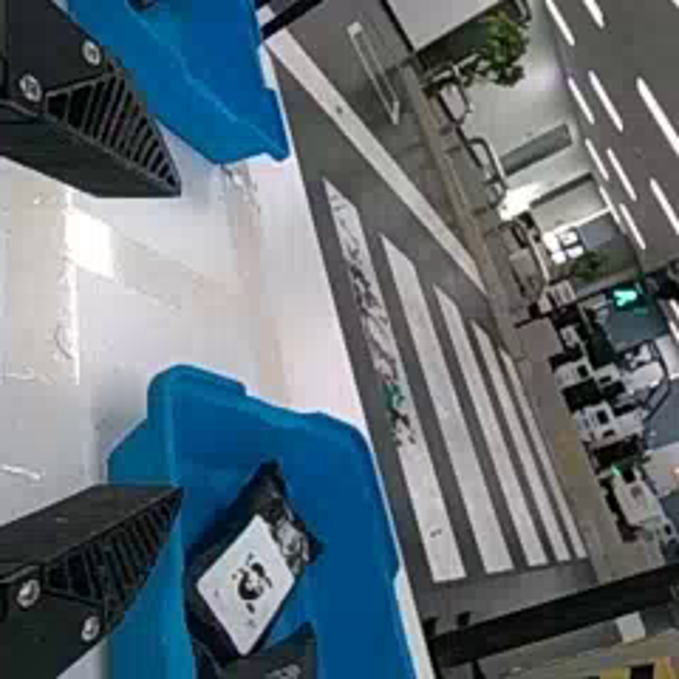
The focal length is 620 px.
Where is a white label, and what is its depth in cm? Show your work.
Pixel: (244, 587)
Opposite edges: (218, 622), (278, 554)
Apparent size = sqrt((278 - 218)**2 + (622 - 554)**2) = 91 px
Real size ~ 5.8 cm
Distance = focal length * real size / apparent size = 620 * 5.8 / 91 = 39.5 cm
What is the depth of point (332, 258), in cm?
312.4
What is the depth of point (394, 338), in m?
3.498
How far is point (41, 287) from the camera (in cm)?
38.1
